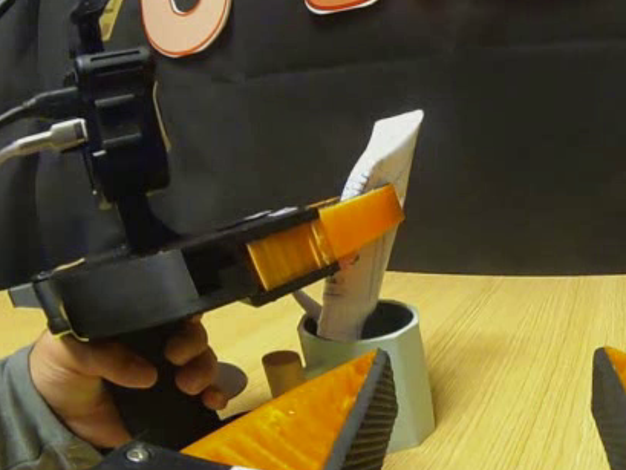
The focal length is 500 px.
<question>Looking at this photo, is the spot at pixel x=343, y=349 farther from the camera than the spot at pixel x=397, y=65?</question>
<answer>no</answer>
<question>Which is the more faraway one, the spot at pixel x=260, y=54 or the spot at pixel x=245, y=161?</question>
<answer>the spot at pixel x=245, y=161</answer>
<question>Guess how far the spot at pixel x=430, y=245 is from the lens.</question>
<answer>around 560 mm</answer>
